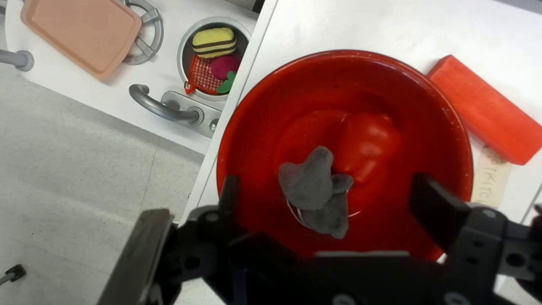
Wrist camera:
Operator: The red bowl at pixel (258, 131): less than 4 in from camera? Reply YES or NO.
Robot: NO.
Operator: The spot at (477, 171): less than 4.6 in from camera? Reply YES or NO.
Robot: NO.
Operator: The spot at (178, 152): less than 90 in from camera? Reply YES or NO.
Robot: YES.
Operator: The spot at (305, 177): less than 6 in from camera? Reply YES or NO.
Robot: NO.
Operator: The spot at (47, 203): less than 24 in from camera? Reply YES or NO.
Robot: NO.
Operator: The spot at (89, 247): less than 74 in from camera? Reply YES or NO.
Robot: YES.
